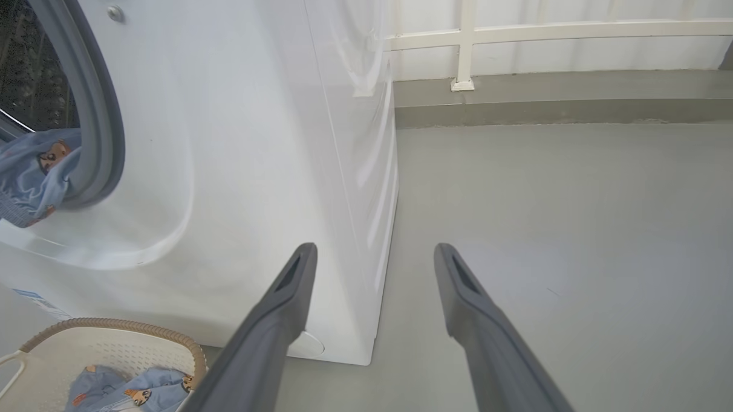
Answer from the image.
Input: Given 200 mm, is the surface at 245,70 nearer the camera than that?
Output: yes
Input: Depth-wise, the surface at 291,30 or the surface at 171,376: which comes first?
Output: the surface at 291,30
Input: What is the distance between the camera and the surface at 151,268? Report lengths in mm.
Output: roughly 304 mm
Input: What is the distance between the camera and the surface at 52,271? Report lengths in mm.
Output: roughly 361 mm
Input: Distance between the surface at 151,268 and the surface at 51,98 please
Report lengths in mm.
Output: roughly 312 mm
